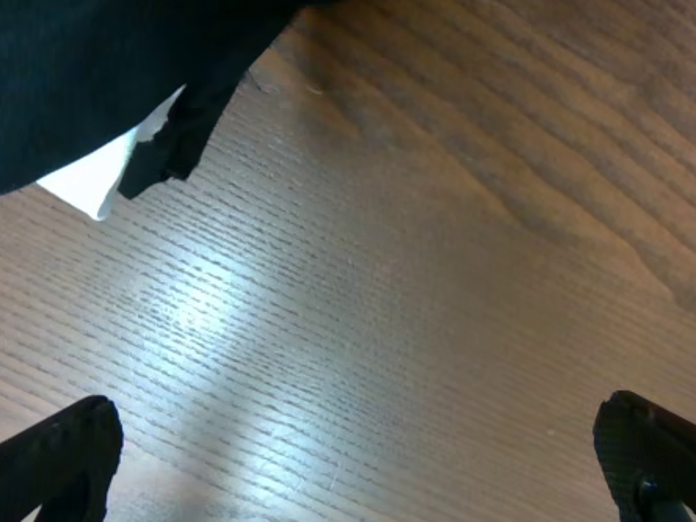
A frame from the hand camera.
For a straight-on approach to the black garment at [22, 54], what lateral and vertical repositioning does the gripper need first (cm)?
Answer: left: 6.6 cm, then up: 6.2 cm
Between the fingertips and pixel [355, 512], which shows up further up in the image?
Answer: the fingertips
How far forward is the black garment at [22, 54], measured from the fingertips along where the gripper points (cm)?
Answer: about 3.4 cm
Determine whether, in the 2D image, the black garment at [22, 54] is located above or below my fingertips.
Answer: above
